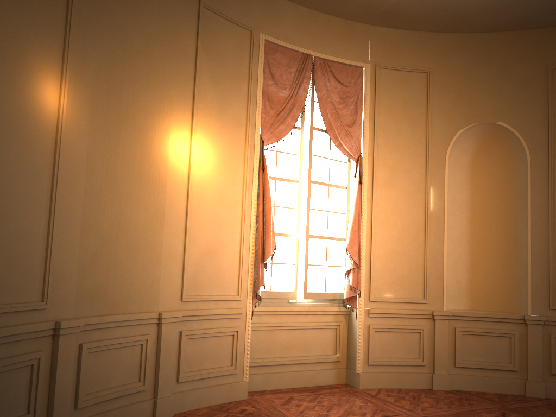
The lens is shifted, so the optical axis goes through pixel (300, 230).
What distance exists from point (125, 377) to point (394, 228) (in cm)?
331

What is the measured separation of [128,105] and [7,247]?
1544mm

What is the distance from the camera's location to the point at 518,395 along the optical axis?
535cm

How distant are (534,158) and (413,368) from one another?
2.81 m

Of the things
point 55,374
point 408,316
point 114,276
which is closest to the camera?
point 55,374

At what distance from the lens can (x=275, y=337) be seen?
17.2ft

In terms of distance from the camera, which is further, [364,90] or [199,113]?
[364,90]

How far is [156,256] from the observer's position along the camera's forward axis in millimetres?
4062

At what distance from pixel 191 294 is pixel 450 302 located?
3.23m

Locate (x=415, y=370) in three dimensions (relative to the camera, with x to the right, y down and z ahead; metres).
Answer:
(1.32, 1.60, 5.53)

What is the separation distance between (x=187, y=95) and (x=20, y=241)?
2.11 m

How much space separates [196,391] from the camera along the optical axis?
4352 millimetres

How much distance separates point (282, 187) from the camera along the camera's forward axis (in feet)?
17.7

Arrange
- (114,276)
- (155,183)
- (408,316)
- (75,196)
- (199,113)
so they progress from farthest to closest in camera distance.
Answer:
(408,316)
(199,113)
(155,183)
(114,276)
(75,196)

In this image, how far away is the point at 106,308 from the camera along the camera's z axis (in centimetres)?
361

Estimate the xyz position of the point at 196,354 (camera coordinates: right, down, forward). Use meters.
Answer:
(-0.95, 1.13, 4.40)

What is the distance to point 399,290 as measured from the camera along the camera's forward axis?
18.3ft

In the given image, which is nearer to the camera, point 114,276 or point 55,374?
point 55,374

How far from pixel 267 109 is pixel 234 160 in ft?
2.39

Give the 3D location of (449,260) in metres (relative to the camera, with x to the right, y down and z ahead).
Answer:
(1.83, 0.37, 5.91)

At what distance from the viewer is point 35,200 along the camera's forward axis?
2.98 m

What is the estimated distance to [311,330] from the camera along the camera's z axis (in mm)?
5473
